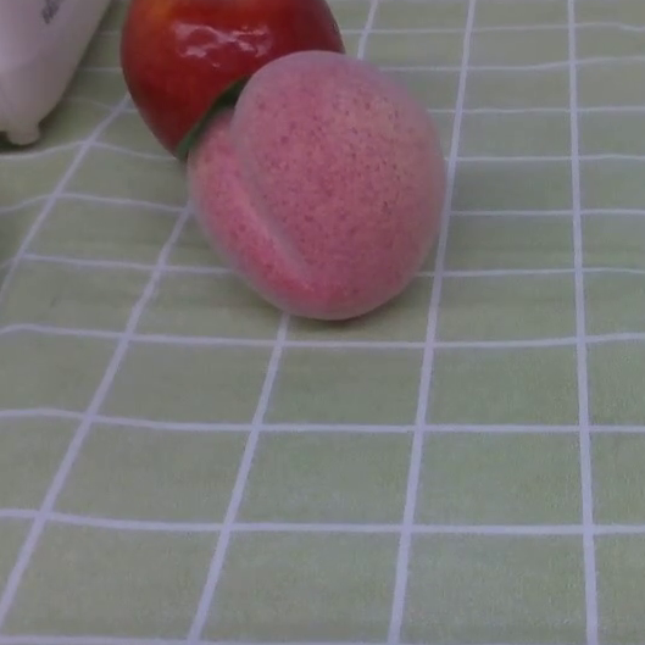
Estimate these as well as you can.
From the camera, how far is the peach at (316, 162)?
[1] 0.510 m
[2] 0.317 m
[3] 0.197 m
2
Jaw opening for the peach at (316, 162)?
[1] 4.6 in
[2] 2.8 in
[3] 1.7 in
2
